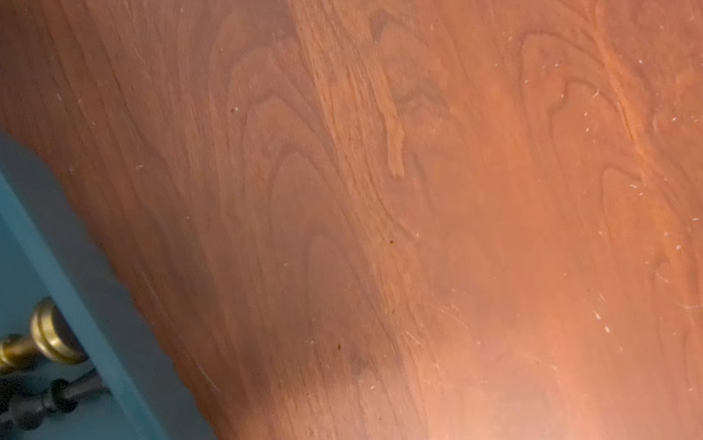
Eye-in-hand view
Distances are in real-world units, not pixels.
Give an estimate of the distance between the spot at column 148, row 17 and the spot at column 504, row 218. Roughly is fine. Write numbers in words.
Answer: Seven inches.
Please report the distance between the lens and the spot at column 312, row 131. Roughly is fine. Write numbers in words.
Answer: Eight inches.
Estimate the distance from the camera to the spot at column 19, row 358. Roughly is fine. Write numbers in words.
Answer: Seven inches.
Find the depth of the spot at column 54, row 82. Roughly is fine. Write numbers in words.
Answer: Nine inches.
Between the spot at column 19, row 358 and the spot at column 517, row 207, how far is it? Roughly is fine. Write numbers in words.
Answer: Eight inches.
